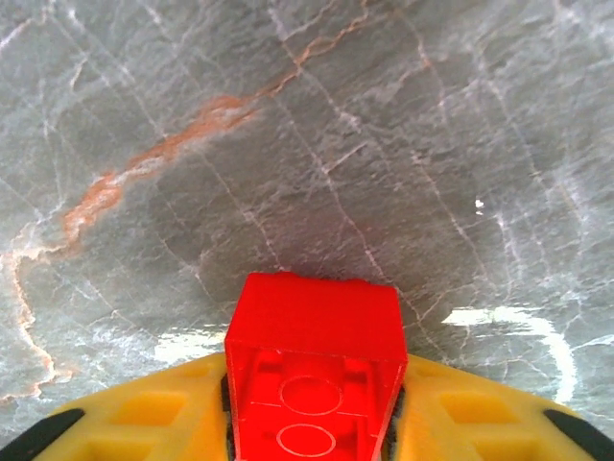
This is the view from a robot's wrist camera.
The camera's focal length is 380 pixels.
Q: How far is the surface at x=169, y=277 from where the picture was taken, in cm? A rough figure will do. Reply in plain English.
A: The distance between the lens and the surface at x=169, y=277 is 9 centimeters.
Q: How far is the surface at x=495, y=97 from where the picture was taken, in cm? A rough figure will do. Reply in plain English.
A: The distance between the lens and the surface at x=495, y=97 is 6 centimeters.
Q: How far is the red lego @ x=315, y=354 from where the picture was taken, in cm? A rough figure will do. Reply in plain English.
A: The distance between the lens and the red lego @ x=315, y=354 is 7 centimeters.
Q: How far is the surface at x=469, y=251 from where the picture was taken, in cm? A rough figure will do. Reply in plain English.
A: The distance between the lens and the surface at x=469, y=251 is 8 centimeters.
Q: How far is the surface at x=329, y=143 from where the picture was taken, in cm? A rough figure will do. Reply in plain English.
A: The distance between the lens and the surface at x=329, y=143 is 7 centimeters.
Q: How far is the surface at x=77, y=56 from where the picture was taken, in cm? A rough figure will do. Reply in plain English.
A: The distance between the lens and the surface at x=77, y=56 is 6 centimeters.
